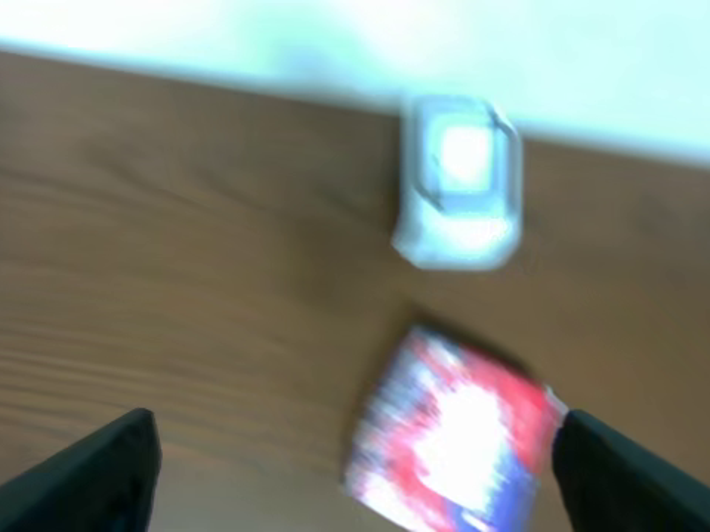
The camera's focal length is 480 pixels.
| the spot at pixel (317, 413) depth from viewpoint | 38.5 cm |
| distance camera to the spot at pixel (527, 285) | 45.7 cm |
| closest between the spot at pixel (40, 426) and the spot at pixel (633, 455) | the spot at pixel (633, 455) |
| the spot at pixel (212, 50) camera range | 42.6 cm |
